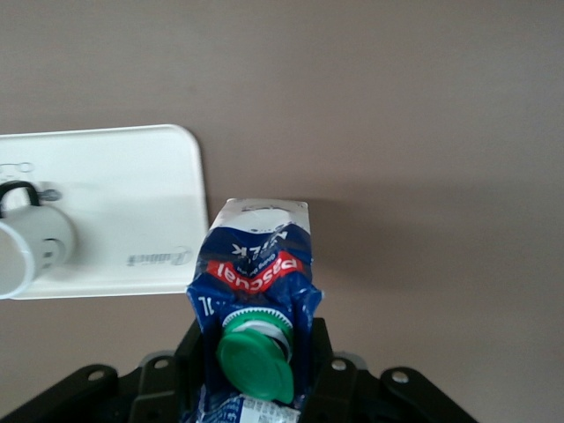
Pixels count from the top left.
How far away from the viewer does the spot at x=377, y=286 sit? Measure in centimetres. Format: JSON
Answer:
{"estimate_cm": 46.4}
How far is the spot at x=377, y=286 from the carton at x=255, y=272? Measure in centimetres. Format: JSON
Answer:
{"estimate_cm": 33.6}
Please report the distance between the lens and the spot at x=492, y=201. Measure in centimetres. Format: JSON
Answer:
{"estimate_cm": 43.0}
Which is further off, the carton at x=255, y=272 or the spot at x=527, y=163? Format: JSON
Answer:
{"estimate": "spot at x=527, y=163"}
